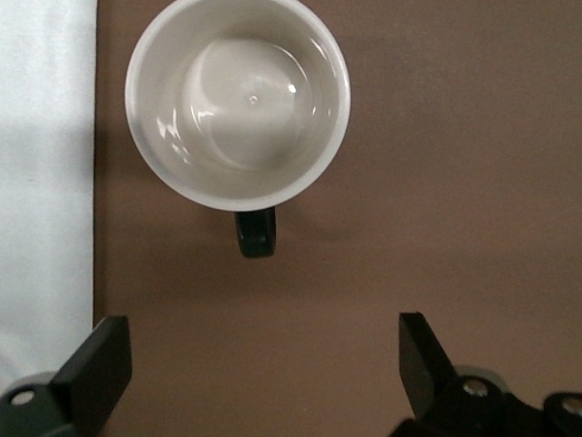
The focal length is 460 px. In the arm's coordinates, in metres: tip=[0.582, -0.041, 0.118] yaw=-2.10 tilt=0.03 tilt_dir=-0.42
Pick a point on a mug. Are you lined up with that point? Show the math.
Mug: at (237, 94)
Where the gripper would land: (277, 231)
Error right in the picture ~ -0.022 m
Error up in the picture ~ 0.085 m
Picture right, in the arm's axes = (cos(yaw), sin(yaw)) = (cos(-2.10), sin(-2.10)) = (-0.505, -0.863)
Picture up, in the arm's axes = (-sin(yaw), cos(yaw)) = (0.863, -0.505)
Move = error right * picture right + error up * picture up = -0.022 * (-0.505, -0.863) + 0.085 * (0.863, -0.505) = (0.084, -0.024) m
Target = tip + move = (0.582, -0.041) + (0.084, -0.024) = (0.666, -0.065) m
Distance to move = sqrt(0.084**2 + (-0.024)**2) = 0.087 m
Lined up (within 0.02 m)? 0.087 >= 0.02, so no
